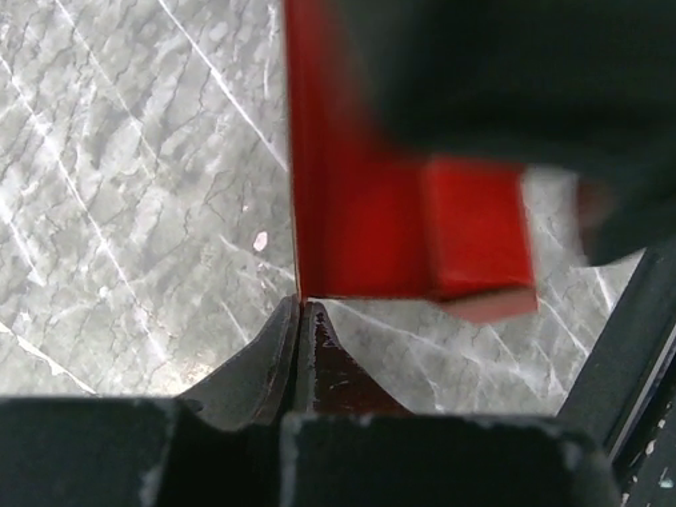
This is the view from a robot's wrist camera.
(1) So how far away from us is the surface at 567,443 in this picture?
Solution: Approximately 3.3 centimeters.
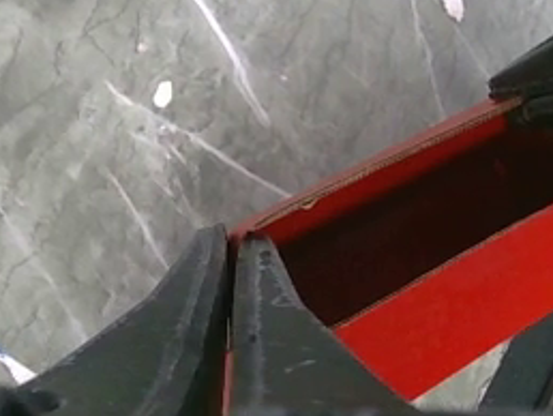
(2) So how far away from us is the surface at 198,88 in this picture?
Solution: Approximately 24.8 centimeters.
